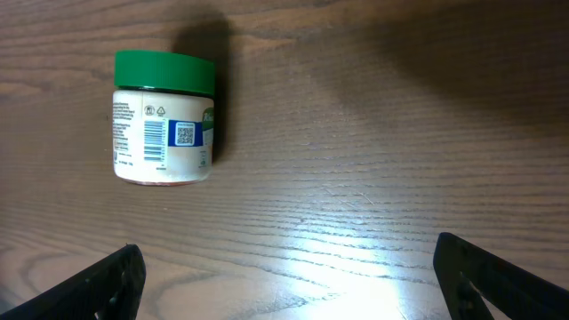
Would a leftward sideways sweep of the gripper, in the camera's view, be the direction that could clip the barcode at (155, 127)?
yes
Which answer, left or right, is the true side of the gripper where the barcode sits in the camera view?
left
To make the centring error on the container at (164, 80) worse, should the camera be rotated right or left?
right
